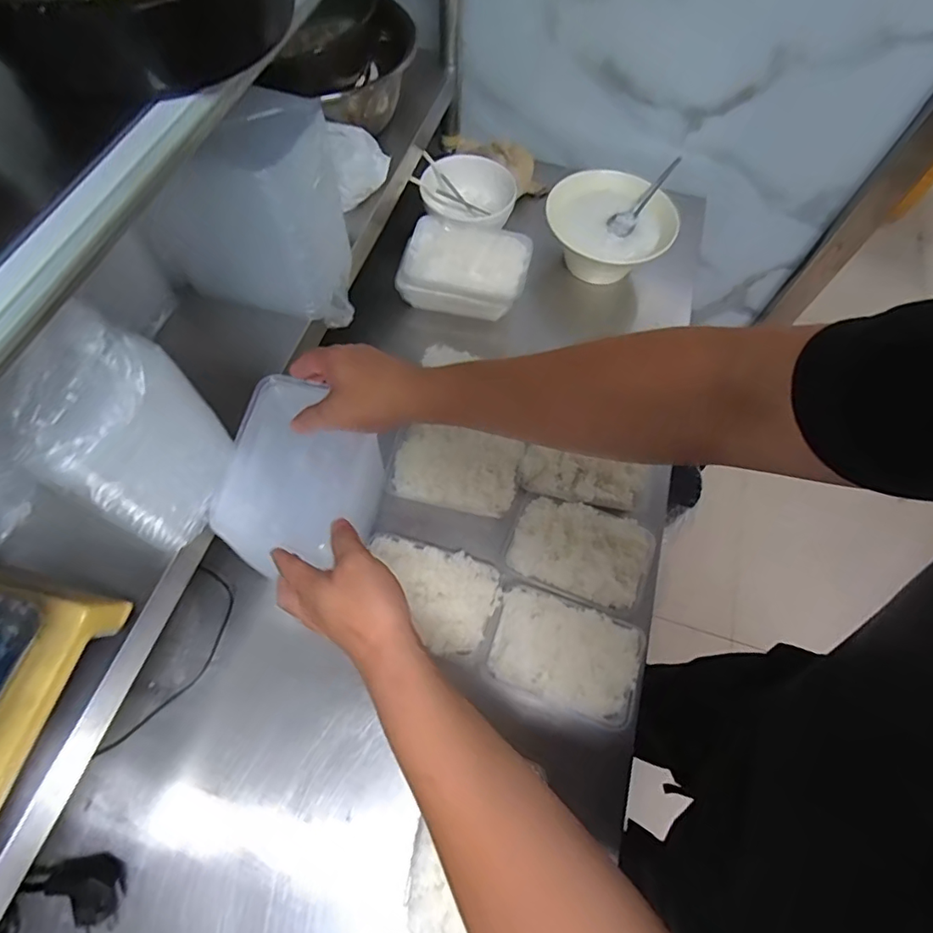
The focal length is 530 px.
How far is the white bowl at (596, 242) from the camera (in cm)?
84.4
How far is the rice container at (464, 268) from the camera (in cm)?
78.2
